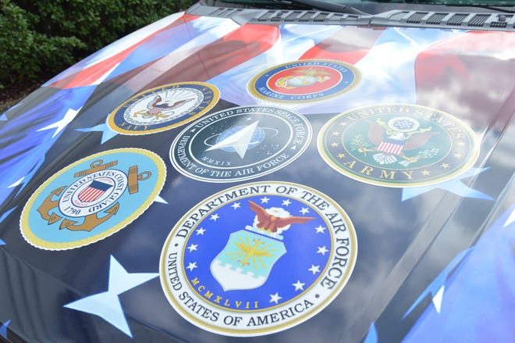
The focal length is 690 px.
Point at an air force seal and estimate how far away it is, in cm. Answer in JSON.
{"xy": [258, 259], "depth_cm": 128.2}
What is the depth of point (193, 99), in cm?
182.8
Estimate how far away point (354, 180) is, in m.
1.41
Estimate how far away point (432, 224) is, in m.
1.28
